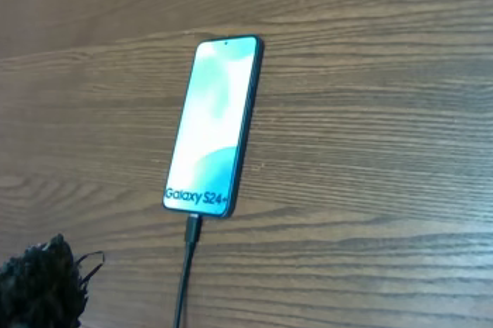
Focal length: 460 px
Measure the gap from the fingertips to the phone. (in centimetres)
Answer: 31.3 cm
